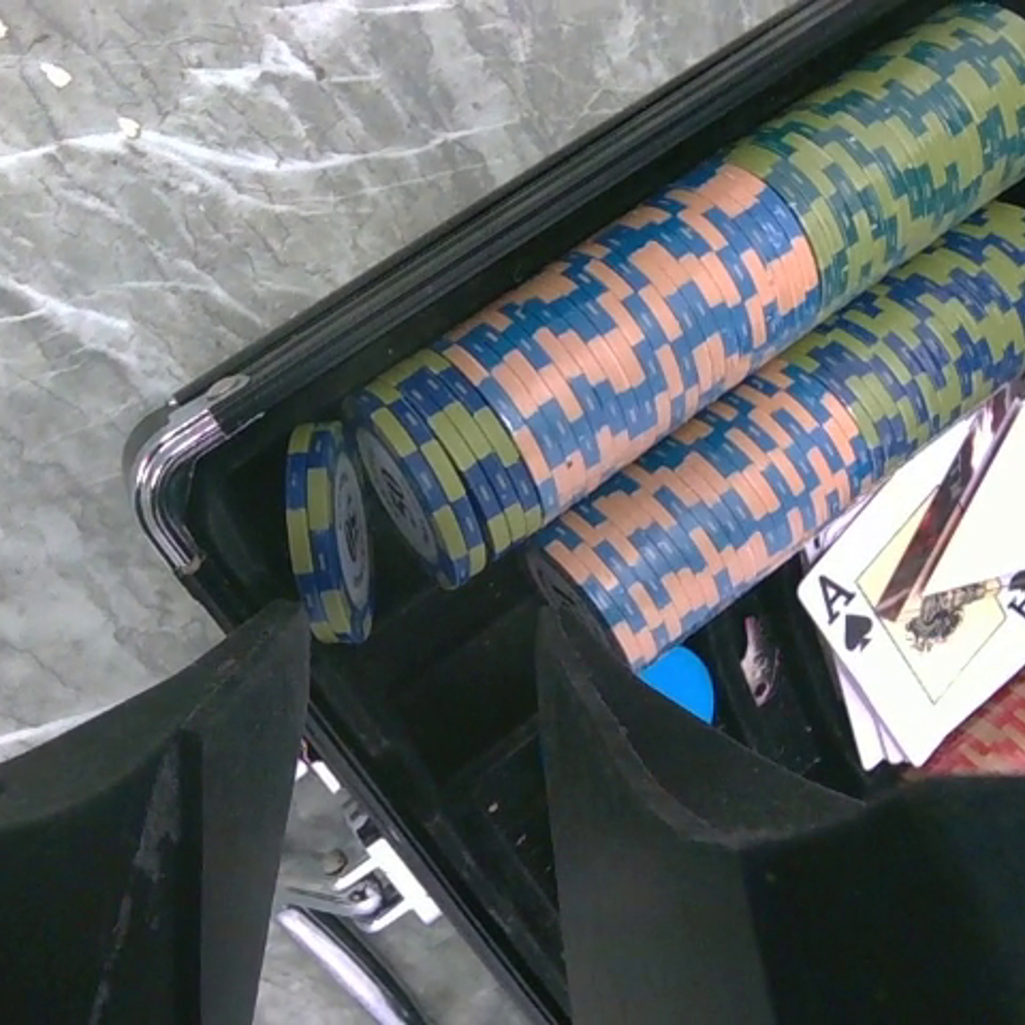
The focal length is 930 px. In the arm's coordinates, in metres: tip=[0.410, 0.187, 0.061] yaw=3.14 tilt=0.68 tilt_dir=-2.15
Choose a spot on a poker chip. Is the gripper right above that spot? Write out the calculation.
Poker chip: at (325, 500)
Spot straight below the gripper: (375, 580)
Offset right in the picture: about -0.011 m
Offset up in the picture: about 0.019 m
Picture right, in the arm's axes = (cos(yaw), sin(yaw)) = (cos(3.14), sin(3.14)) = (-1.000, 0.002)
Picture up, in the arm's axes = (-sin(yaw), cos(yaw)) = (-0.002, -1.000)
Move = offset right * picture right + offset up * picture up = -0.011 * (-1.000, 0.002) + 0.019 * (-0.002, -1.000) = (0.011, -0.019) m
Goal = tip + move = (0.410, 0.187) + (0.011, -0.019) = (0.421, 0.168) m
Length of the move = sqrt(0.011^2 + (-0.019)^2) = 0.022 m
Lined up (within 0.02 m)? 0.022 >= 0.02, so no
